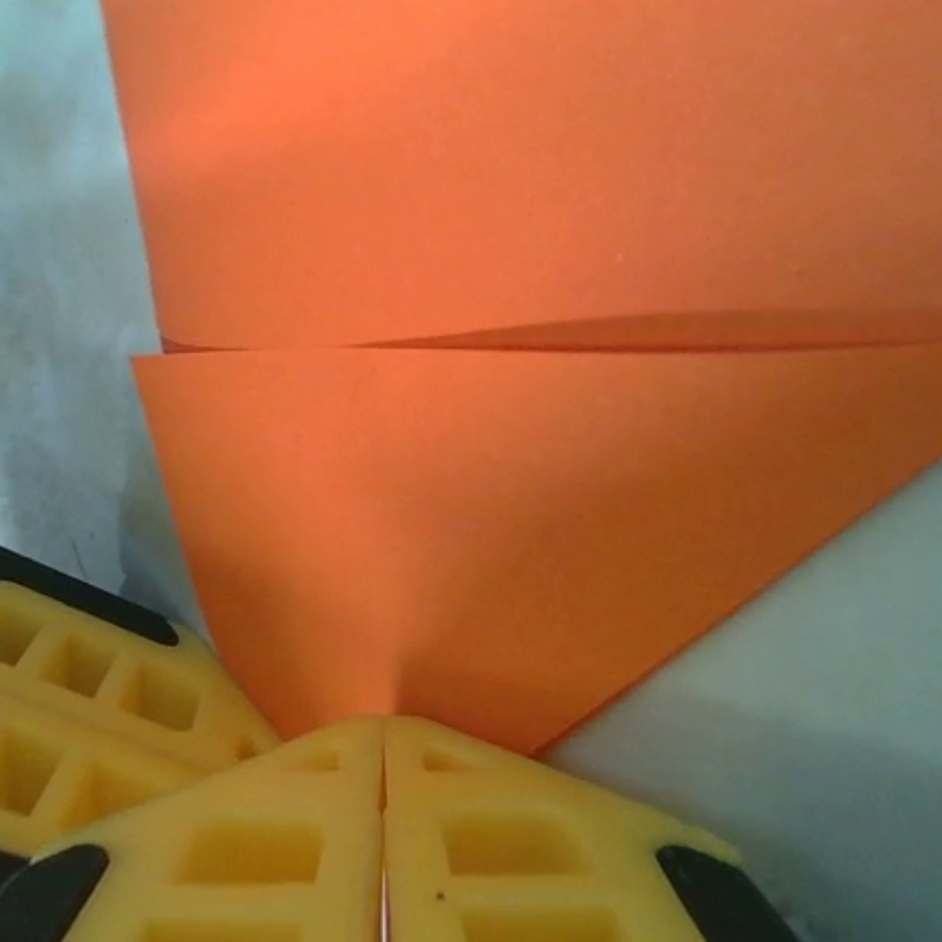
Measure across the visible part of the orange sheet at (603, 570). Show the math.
Real size ≈ 3.1 cm
Edge pixels: (599, 354), (606, 699)
Size in the image = √((606 - 599)² + (699 - 354)²) = 345 px
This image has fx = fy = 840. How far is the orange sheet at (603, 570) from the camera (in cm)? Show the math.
Distance = focal length × real size / size in the image = 840 × 3.1 / 345 = 7.5 cm
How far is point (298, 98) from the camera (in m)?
0.09
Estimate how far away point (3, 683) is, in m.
0.10
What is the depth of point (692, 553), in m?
0.07
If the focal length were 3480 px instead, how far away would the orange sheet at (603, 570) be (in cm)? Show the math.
Distance = focal length × real size / size in the image = 3480 × 3.1 / 345 = 31.3 cm
